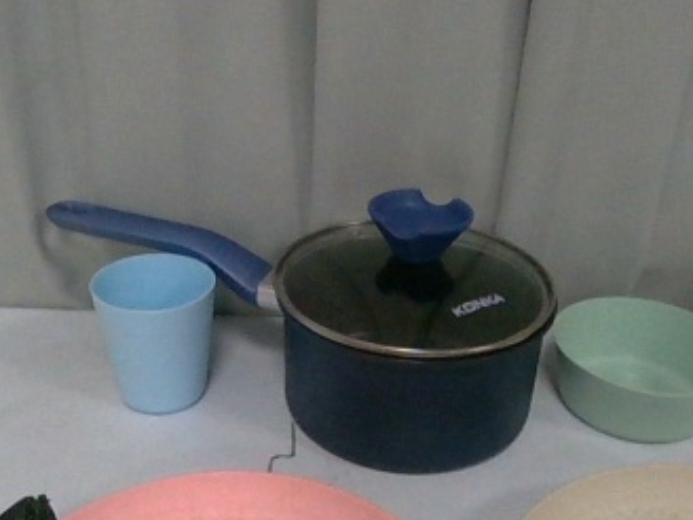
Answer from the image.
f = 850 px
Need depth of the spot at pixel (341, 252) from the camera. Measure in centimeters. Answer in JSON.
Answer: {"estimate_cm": 54.2}
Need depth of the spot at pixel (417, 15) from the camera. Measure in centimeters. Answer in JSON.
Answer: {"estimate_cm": 52.0}
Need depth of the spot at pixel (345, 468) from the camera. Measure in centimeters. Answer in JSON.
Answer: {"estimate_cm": 50.3}
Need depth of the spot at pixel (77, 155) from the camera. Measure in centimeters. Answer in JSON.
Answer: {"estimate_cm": 57.1}
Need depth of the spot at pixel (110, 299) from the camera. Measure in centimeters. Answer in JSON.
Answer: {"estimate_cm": 52.9}
